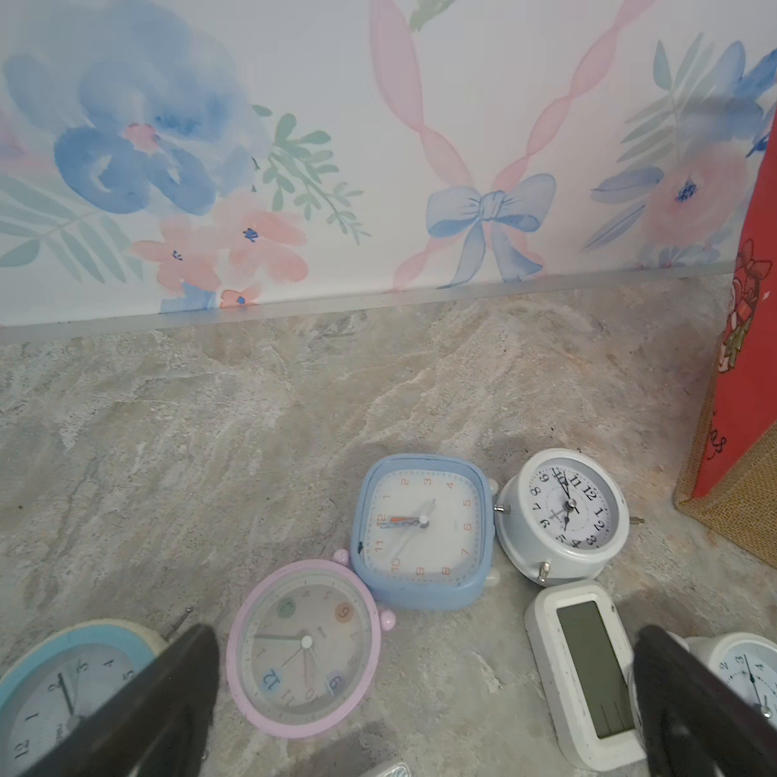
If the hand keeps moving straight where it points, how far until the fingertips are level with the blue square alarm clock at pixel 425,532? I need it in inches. approximately 6.0 inches
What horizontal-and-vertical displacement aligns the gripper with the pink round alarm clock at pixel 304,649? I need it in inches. left by 2.9 inches and down by 5.7 inches
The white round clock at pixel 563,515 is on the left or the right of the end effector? right
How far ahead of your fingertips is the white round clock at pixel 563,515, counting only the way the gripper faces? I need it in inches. approximately 6.8 inches
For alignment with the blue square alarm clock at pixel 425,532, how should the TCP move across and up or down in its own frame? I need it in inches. left by 0.2 inches and down by 4.5 inches
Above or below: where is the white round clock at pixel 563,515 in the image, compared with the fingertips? above
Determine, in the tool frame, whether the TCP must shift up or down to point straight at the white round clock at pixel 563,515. down
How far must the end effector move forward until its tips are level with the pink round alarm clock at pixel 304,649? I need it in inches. approximately 3.8 inches
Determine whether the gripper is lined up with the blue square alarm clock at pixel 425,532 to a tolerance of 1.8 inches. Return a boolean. false
